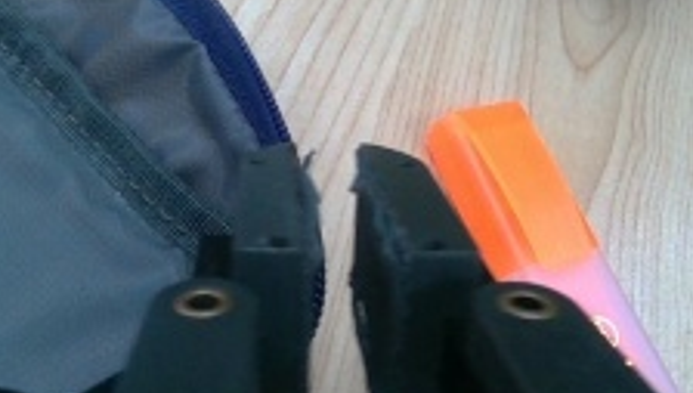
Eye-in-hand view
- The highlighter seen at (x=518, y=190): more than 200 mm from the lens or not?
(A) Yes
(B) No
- B
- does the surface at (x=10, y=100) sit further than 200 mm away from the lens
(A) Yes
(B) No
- B
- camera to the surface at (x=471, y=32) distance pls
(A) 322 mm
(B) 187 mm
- B
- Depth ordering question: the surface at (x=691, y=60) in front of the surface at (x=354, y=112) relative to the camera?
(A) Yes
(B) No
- B
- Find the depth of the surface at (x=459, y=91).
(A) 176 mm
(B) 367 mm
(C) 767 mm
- A
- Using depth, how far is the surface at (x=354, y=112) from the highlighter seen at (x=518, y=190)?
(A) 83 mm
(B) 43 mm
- B
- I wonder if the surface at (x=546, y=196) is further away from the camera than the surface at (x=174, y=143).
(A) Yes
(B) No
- A
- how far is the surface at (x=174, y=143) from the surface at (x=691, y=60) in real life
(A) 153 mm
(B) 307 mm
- A
